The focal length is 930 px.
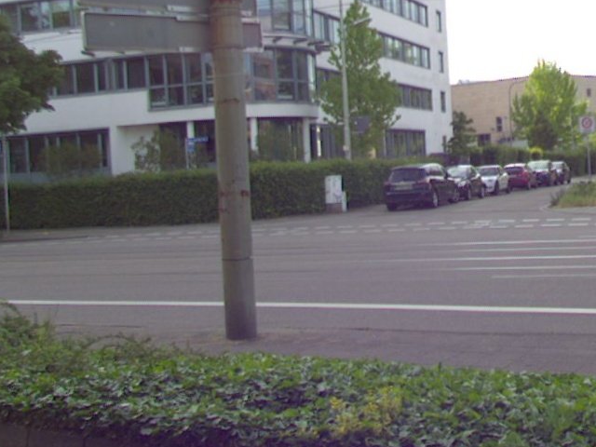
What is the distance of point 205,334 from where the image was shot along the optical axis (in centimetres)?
1053

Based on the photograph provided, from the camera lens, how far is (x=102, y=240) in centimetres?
3027

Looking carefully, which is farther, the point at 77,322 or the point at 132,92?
the point at 132,92

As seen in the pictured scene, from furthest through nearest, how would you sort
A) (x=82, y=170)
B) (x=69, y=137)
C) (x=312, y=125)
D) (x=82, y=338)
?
(x=312, y=125) > (x=69, y=137) > (x=82, y=170) > (x=82, y=338)

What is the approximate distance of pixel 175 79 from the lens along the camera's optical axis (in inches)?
1938

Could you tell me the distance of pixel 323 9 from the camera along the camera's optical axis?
171ft

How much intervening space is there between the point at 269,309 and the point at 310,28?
110 feet

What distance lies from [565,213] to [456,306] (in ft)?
59.3

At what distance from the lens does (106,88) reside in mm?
44123

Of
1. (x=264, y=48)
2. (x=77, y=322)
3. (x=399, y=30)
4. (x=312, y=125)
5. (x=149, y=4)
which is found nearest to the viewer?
(x=149, y=4)

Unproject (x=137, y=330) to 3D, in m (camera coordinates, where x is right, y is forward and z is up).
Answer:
(-1.83, 11.30, -1.20)

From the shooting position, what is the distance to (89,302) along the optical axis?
1480 centimetres

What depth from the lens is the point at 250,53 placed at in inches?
387

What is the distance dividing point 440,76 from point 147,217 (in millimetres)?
43021

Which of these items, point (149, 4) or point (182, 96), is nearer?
point (149, 4)

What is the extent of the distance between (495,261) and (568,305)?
16.8 ft

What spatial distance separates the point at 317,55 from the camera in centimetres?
4556

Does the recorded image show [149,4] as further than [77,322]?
No

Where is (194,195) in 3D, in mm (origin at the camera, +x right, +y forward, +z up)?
(-3477, 32899, 966)

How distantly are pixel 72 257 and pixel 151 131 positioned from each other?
20.3 metres

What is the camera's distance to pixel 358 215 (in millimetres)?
35104

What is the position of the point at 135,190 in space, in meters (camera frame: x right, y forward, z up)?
(-5.59, 33.69, 1.16)

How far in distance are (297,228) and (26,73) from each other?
39.2 feet
